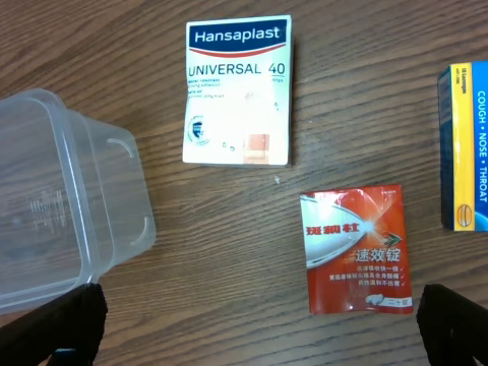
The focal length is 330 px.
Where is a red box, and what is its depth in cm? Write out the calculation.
Pixel: (357, 249)
Edge pixels: (351, 188), (361, 310)
Span in the image = sqrt((361 - 351)^2 + (310 - 188)^2) = 122 px
Real span ≈ 8.6 cm
Depth = focal length * real span / span in the image = 330 * 8.6 / 122 = 23.3 cm
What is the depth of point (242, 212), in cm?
27.8
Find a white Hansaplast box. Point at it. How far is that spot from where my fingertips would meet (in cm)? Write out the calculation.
Where the fingertips would meet: pixel (256, 302), depth ≈ 9.5 cm
White Hansaplast box: pixel (238, 89), depth ≈ 23.6 cm
Ahead = object depth - fingertip depth = 23.6 - 9.5 = 14.1 cm
Right of the fingertips ≈ -1.3 cm
Down from the fingertips ≈ -10.0 cm
Straight-line distance = sqrt(ahead^2 + right^2 + down^2) = sqrt(14.1^2 + (-1.3)^2 + (-10.0)^2) = 17.3 cm
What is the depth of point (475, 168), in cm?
21.4
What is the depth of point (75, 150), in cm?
20.3
